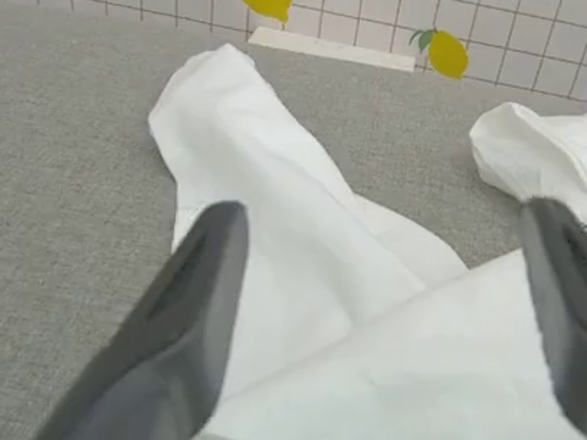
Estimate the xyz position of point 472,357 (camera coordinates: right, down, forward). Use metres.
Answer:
(0.051, 0.039, 0.200)

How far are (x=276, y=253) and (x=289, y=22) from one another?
73.5 cm

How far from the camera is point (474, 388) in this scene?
0.195 metres

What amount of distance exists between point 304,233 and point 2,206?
0.114 meters

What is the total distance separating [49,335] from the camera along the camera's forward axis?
22.4 cm

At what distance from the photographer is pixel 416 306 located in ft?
0.714

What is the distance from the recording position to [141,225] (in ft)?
0.875

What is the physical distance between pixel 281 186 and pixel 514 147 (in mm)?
101

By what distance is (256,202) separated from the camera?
26.6 centimetres

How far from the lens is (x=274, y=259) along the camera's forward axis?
251 millimetres

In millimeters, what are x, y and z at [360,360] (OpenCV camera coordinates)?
(19, 39, 198)

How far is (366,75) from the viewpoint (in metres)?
0.396

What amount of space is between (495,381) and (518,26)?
768 mm

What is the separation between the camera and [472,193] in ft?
0.980

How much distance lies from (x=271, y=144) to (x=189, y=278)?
0.183 m

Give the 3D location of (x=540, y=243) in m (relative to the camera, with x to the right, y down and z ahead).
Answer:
(0.036, 0.003, 0.100)

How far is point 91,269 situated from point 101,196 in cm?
4.1

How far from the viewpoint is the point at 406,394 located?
193mm
